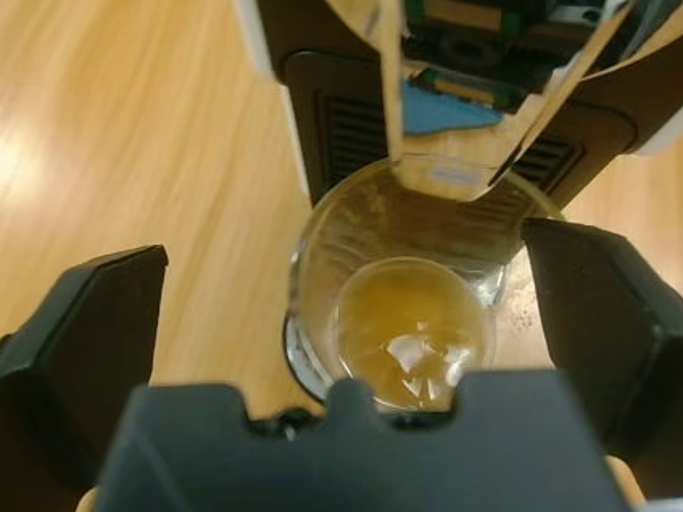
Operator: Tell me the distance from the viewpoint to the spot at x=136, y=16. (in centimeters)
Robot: 28.0 centimetres
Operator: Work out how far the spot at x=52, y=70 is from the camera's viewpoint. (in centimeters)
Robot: 26.8 centimetres
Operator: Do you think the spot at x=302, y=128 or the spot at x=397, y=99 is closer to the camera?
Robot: the spot at x=397, y=99
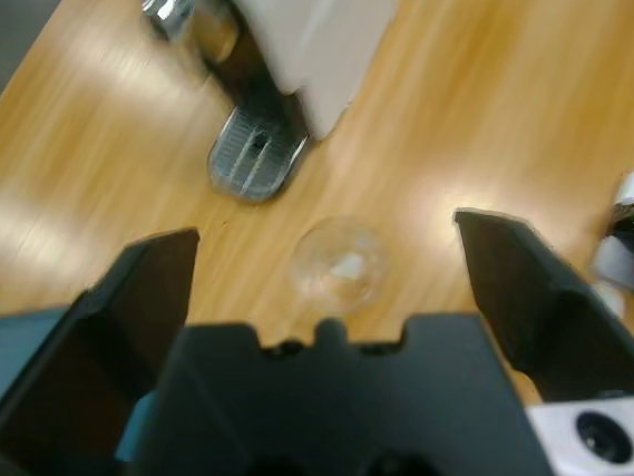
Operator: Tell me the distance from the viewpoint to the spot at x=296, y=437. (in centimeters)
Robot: 4.2 centimetres
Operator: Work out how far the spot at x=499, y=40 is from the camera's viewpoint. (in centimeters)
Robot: 34.6 centimetres
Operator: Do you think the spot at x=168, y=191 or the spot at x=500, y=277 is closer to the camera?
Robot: the spot at x=500, y=277
